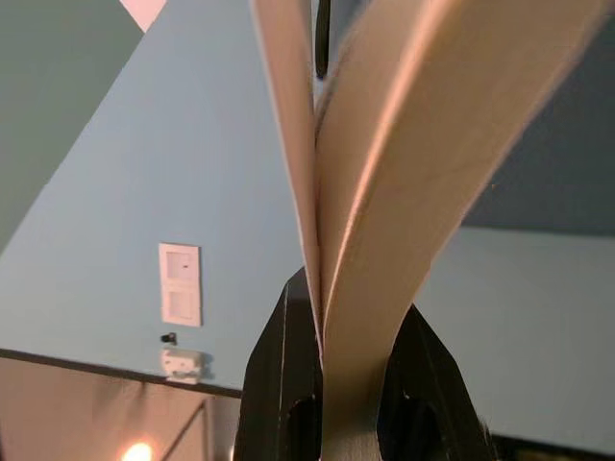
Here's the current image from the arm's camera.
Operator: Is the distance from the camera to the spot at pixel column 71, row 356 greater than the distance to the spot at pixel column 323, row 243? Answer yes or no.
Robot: yes
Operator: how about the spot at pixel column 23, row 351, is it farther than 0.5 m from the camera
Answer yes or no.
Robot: yes
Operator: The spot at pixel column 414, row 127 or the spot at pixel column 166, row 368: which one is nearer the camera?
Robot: the spot at pixel column 414, row 127
